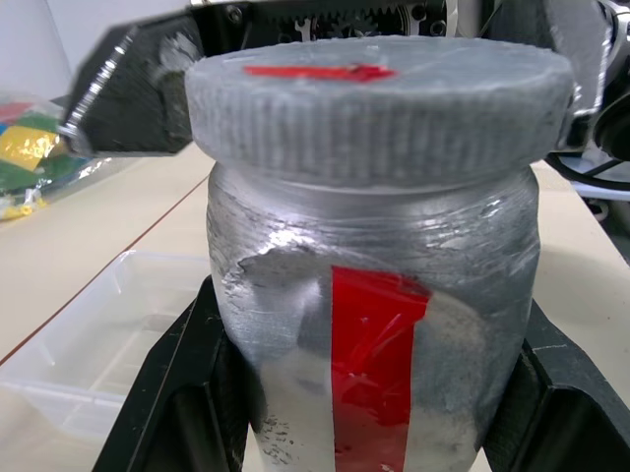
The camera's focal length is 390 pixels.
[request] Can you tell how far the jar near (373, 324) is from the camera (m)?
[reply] It's 0.054 metres away.
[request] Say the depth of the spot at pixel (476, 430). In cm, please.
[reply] The depth is 6.4 centimetres.
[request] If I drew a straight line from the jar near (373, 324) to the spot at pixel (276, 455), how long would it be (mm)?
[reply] Close to 37 millimetres.
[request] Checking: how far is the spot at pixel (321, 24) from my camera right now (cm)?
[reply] It's 9.8 centimetres away.
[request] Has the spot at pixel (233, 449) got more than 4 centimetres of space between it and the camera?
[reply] Yep
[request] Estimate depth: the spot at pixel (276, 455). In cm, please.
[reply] Roughly 7.2 centimetres.
